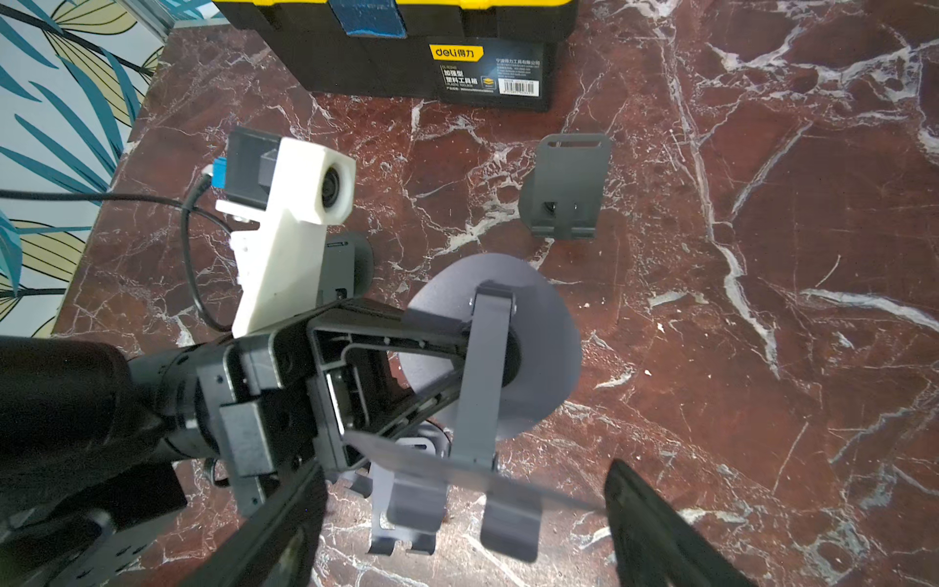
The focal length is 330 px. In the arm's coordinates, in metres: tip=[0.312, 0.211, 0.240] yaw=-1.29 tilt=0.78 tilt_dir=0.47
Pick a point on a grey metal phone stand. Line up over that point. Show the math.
Grey metal phone stand: at (562, 188)
Spot straight below the gripper: (475, 462)
Gap right in the picture ≈ 0.057 m
Gap up in the picture ≈ 0.186 m
Picture right, in the arm's axes = (cos(yaw), sin(yaw)) = (cos(-1.29), sin(-1.29)) = (0.277, -0.961)
Picture up, in the arm's axes = (-sin(yaw), cos(yaw)) = (0.961, 0.277)
Move = gap right × picture right + gap up × picture up = 0.057 × (0.277, -0.961) + 0.186 × (0.961, 0.277) = (0.195, -0.003) m
Goal = tip + move = (0.312, 0.211) + (0.195, -0.003) = (0.507, 0.208) m
Length of the move = √(0.195² + (-0.003)²) = 0.195 m
Lined up already (within 0.02 m)? 0.195 ≥ 0.02, so no
